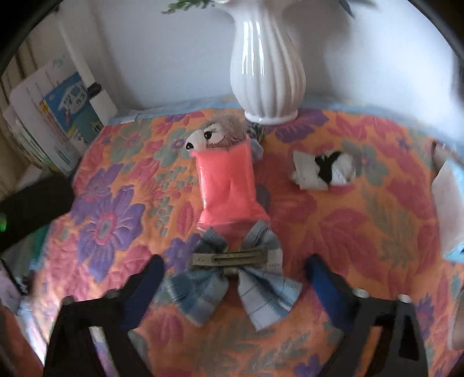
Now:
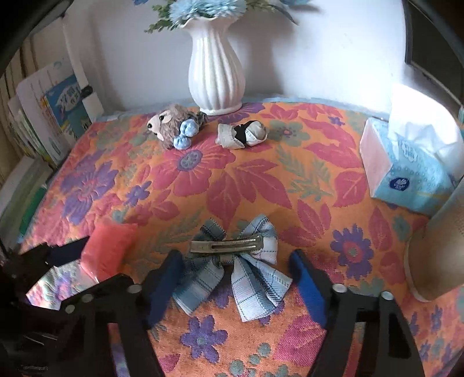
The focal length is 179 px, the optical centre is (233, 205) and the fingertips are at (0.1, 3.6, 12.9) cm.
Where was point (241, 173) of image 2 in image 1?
[329, 233]
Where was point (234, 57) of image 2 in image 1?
[292, 50]
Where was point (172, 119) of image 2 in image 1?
[226, 138]
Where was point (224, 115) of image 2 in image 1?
[280, 125]
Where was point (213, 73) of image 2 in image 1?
[267, 70]
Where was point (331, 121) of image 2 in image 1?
[398, 144]
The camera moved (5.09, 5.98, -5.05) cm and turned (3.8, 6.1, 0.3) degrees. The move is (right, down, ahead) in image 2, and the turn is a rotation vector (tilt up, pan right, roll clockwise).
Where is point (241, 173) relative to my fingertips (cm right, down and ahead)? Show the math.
In image 1: (329, 233)
Lens distortion: large, but it mostly cancels out here
Without the rotation = (329, 233) rotated by (-3.8, -6.1, -0.3) degrees = (307, 243)
Shift in y = 243 - 173 = 70 px
Pixels from centre = 243 - 205 = 38 px
Depth = (focal length * move down - pixels from centre * move ahead) / shift = (179 * 5.98 - 38 * (-5.05)) / 70 = (1070.42 - (-191.9)) / 70 = 1262.32 / 70 = 18.0 cm
Right of the camera = (x - centre x) * depth / focal length = (241 - 233) * 18.0 / 179 = 0.8 cm
Down from the camera = (y - centre y) * depth / focal length = (173 - 205) * 18.0 / 179 = -3.2 cm
Offset = (right, down, depth) - fingertips = (0.8, -3.2, 18.0) - (0.1, 3.6, 12.9) = (0.7, -6.8, 5.1) cm
Is that point where the fingertips would close? no
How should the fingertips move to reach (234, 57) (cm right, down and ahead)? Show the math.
In image 1: (292, 50)
Lens distortion: too large to triangulate
Depth by eye: about 20.2 cm
Right of the camera: about 0.1 cm
Down from the camera: about -22.4 cm
Offset = (right, down, depth) - fingertips = (0.1, -22.4, 20.2) - (0.1, 3.6, 12.9) = (0.0, -26.0, 7.3) cm
Is that point where the fingertips would close? no
